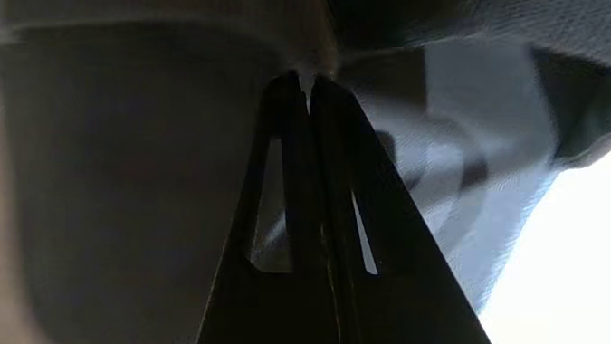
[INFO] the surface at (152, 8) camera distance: 14 cm
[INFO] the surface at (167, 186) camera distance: 17 cm
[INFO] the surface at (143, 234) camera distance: 18 cm
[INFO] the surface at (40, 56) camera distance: 16 cm
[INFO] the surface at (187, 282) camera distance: 19 cm
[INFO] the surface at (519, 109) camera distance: 18 cm
